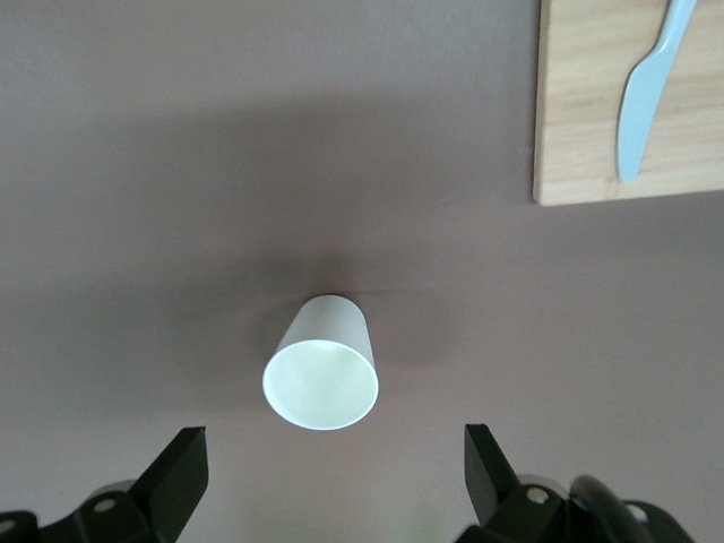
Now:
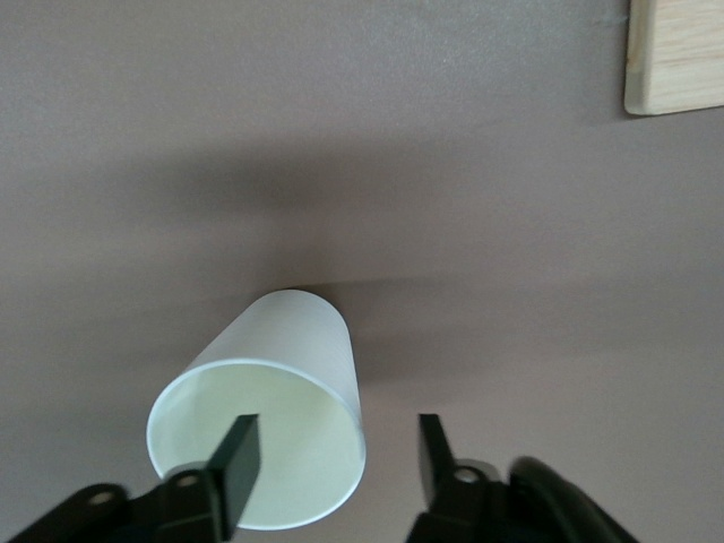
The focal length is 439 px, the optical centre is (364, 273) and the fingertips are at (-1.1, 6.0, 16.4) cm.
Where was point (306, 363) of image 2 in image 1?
[355, 345]
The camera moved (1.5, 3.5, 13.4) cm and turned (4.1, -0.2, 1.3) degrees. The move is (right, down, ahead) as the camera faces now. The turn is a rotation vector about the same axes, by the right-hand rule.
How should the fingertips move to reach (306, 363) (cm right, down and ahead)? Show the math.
Same point in image 1: (355, 345)
Lens distortion: small
With the camera's turn undone = (355, 345) rotated by (-4.1, 0.2, -1.3) degrees = (358, 378)
Shift in x = 358 - 306 = 52 px
Pixels from centre = 358 - 364 = -6 px
Depth = (focal length * move right - pixels from centre * move ahead) / shift = (439 * 1.5 - (-6) * 13.4) / 52 = (658.5 - (-80.4)) / 52 = 738.9 / 52 = 14.2 cm
Right of the camera = (x - centre x) * depth / focal length = (306 - 364) * 14.2 / 439 = -1.9 cm
Down from the camera = (y - centre y) * depth / focal length = (363 - 273) * 14.2 / 439 = 2.9 cm
From the fingertips = (right, down, depth) - fingertips = (-1.9, 2.9, 14.2) - (-1.1, 6.0, 16.4) = (-0.8, -3.1, -2.2) cm
Is that point where the fingertips would close? no
